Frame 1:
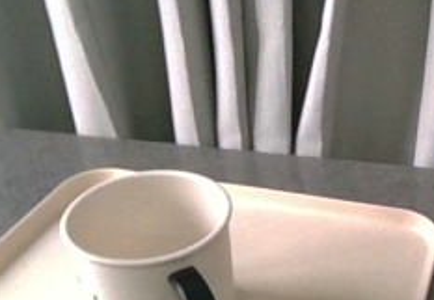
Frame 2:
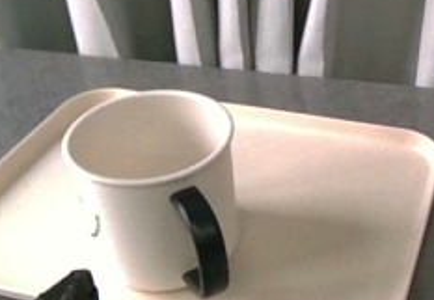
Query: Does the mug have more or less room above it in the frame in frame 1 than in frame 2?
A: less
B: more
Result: B
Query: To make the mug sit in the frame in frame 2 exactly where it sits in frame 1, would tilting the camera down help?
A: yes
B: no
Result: B
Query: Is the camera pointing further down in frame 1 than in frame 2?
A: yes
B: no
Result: B
